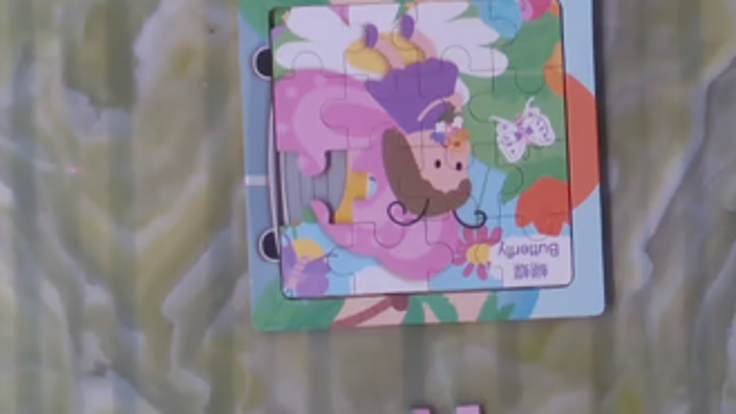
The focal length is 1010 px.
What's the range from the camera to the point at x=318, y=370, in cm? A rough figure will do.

Roughly 43 centimeters

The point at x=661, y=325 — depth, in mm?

Roughly 413 millimeters

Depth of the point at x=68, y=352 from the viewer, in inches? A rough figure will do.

Roughly 17 inches

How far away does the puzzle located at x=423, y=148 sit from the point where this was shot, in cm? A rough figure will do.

Roughly 42 centimeters

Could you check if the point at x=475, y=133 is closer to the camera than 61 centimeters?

Yes

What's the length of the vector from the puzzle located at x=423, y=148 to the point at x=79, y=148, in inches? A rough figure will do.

Roughly 6 inches

